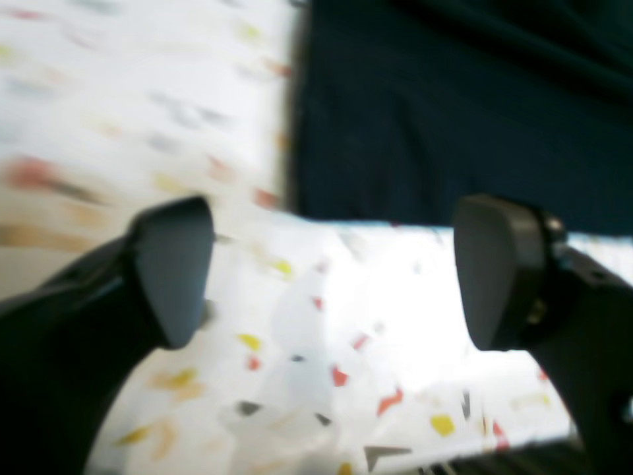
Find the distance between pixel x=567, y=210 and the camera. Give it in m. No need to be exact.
~0.22 metres

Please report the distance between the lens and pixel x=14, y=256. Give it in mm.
~139 millimetres

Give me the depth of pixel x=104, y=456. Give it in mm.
~139 millimetres

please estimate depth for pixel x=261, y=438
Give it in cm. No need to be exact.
~15 centimetres

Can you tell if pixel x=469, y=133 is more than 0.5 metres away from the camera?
nope

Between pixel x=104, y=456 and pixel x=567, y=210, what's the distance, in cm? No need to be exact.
~28 centimetres

